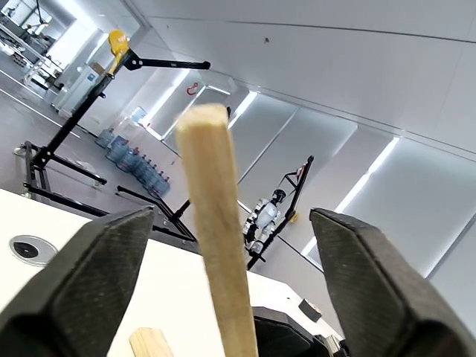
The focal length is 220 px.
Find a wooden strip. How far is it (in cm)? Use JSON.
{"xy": [204, 139], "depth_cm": 6.1}
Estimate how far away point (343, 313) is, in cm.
7.4
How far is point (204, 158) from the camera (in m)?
0.063
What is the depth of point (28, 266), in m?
0.262
